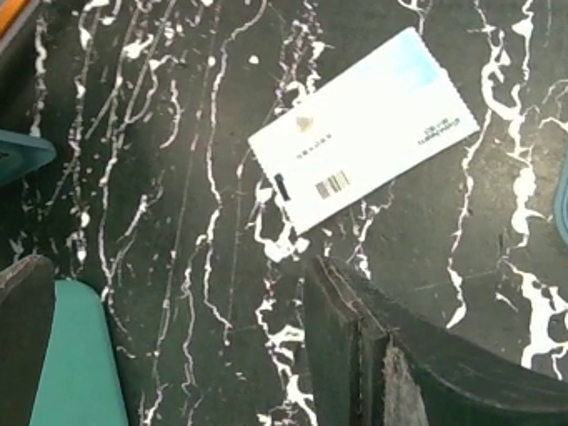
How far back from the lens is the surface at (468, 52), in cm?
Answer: The surface at (468, 52) sits about 31.2cm away.
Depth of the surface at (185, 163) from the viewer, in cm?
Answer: Depth: 37.2cm.
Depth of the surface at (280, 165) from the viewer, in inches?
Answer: 13.6in or so.
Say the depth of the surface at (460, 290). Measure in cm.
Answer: Around 31.2cm.
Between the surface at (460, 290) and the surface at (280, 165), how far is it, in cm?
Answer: approx 10.8cm
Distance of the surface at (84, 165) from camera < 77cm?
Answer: yes
